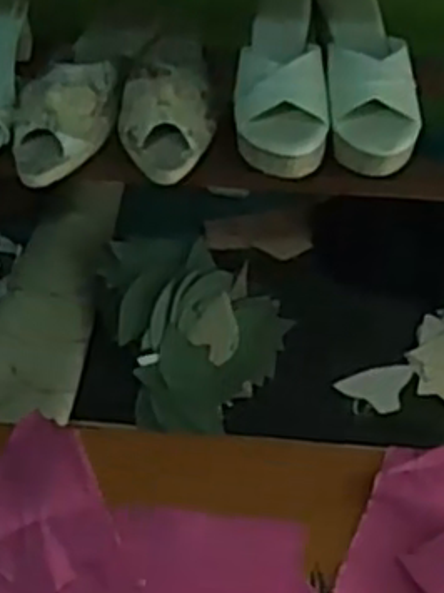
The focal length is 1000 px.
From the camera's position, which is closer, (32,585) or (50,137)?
(32,585)

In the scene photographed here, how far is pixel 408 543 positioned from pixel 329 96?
399 mm

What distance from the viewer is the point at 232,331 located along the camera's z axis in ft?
3.519

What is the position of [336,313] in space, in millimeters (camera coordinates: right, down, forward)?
(127, 20, 1118)

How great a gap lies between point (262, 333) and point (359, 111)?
10.97 inches

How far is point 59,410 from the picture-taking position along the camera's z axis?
1.006 meters

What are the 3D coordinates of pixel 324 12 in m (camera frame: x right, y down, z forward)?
(0.096, -0.266, 0.969)

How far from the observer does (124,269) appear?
105.1 cm

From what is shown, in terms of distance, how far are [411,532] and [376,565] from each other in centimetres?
4.2

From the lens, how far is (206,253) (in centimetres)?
110.7

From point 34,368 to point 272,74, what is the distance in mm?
372

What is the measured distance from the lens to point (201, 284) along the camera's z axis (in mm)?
1082

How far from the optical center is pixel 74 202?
44.13 inches

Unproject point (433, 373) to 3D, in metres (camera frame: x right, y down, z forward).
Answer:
(0.222, 0.082, 1.058)

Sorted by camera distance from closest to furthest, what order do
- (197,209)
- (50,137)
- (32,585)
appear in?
(32,585)
(50,137)
(197,209)

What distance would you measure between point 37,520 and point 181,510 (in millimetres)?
125

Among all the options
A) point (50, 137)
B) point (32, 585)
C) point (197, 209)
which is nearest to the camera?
point (32, 585)

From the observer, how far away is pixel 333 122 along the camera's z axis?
90.9cm

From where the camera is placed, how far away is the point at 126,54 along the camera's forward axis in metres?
0.990

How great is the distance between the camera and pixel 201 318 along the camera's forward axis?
3.499 ft

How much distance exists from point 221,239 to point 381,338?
0.241m

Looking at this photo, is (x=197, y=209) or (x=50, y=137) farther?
(x=197, y=209)
